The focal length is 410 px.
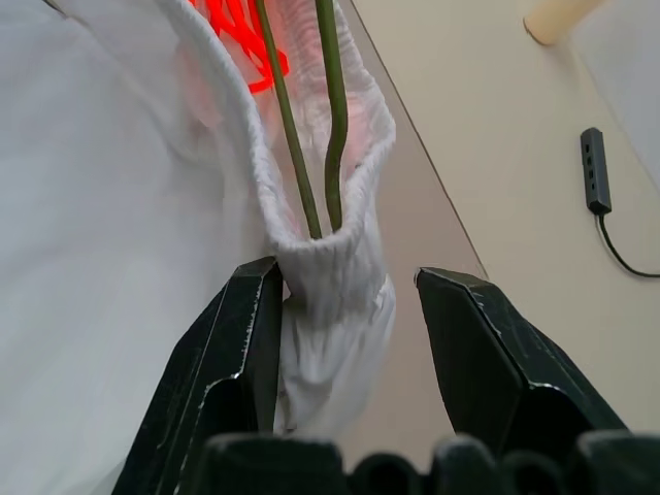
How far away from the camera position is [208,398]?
0.192ft

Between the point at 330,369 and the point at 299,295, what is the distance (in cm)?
2.1

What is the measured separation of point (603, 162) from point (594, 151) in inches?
0.79

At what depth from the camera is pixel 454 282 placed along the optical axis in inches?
3.17

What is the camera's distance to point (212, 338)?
0.217 ft

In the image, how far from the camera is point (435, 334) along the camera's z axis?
8.5 cm

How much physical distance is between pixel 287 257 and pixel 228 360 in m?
0.02

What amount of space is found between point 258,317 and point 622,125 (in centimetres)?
66.1

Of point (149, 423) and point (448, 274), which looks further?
point (448, 274)

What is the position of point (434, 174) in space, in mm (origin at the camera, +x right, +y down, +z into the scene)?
(95, -62, 353)

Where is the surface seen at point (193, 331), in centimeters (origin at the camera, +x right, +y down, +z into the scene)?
(-2.2, 1.4, 6.8)

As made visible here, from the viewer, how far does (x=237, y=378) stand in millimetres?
60

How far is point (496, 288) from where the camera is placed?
77 mm

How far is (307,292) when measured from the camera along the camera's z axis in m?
0.08

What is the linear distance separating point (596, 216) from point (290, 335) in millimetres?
498

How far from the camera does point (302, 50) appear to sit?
0.13 metres

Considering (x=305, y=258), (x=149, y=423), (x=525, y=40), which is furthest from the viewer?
(x=525, y=40)

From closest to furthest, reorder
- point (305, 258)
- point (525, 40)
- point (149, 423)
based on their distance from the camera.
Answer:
point (149, 423), point (305, 258), point (525, 40)

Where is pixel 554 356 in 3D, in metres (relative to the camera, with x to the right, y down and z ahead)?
(0.036, 0.017, 0.063)

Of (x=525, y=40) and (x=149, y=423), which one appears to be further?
(x=525, y=40)

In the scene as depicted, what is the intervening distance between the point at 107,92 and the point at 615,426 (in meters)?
0.26

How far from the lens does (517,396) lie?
60mm
